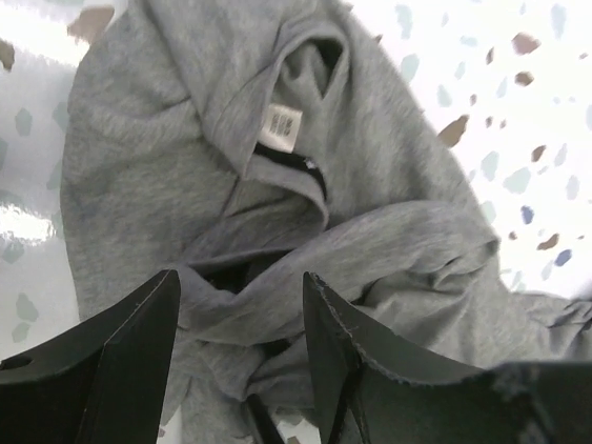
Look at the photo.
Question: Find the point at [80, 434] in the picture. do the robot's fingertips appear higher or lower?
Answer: Higher

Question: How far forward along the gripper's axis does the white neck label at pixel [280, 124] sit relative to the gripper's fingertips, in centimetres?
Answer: ~8 centimetres

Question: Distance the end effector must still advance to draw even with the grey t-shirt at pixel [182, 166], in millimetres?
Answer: ~74 millimetres

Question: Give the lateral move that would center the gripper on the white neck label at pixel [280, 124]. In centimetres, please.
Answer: Right by 2 centimetres

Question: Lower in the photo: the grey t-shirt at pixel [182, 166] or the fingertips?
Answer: The fingertips

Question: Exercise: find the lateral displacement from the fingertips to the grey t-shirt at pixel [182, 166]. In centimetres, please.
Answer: Left by 3 centimetres

